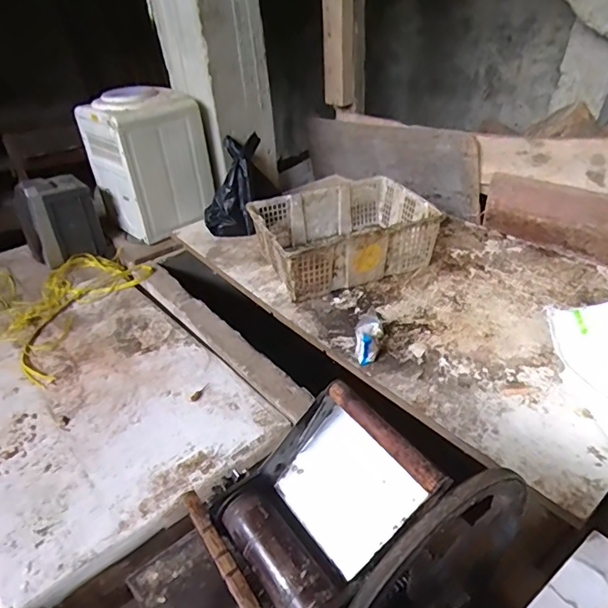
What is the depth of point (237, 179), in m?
1.51
